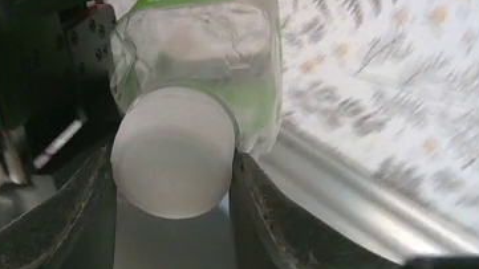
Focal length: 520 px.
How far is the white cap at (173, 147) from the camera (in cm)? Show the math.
Actual span: about 3.6 cm
Opposite edges: (163, 217), (183, 87)
Apparent span = sqrt((183 - 163)^2 + (217 - 87)^2) = 132 px
Depth = focal length * actual span / apparent span = 520 * 3.6 / 132 = 14.2 cm
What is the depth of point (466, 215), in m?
0.37
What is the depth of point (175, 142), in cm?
13.4
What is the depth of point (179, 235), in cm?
69.4
